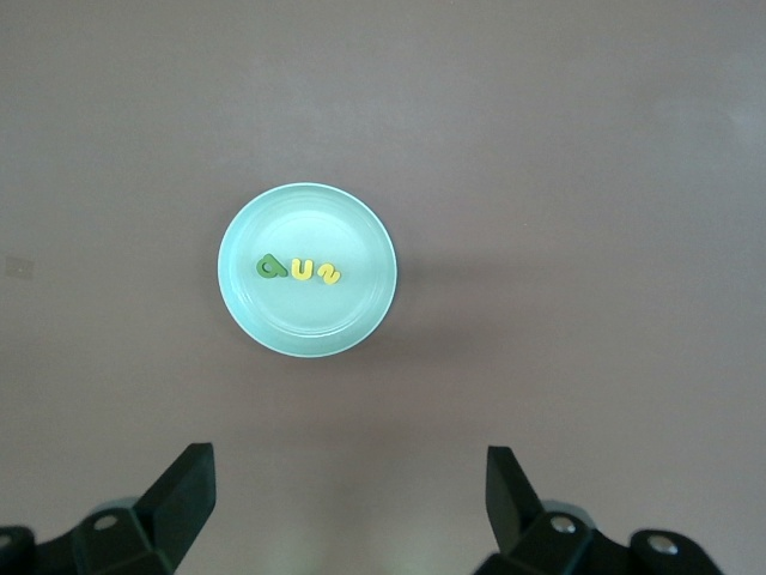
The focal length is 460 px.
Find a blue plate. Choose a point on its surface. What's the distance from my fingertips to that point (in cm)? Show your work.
Where the fingertips would meet: at (355, 458), depth ≈ 16.4 cm
Blue plate: at (306, 258), depth ≈ 53.6 cm
Forward = object depth - fingertip depth = 53.6 - 16.4 = 37.2 cm
Right of the fingertips ≈ -8.0 cm
Down from the fingertips ≈ -9.6 cm
Distance = sqrt(forward^2 + right^2 + down^2) = sqrt(37.2^2 + (-8.0)^2 + (-9.6)^2) = 39.2 cm
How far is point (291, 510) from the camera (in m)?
0.61
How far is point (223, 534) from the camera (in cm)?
61.4
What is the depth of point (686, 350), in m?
0.59
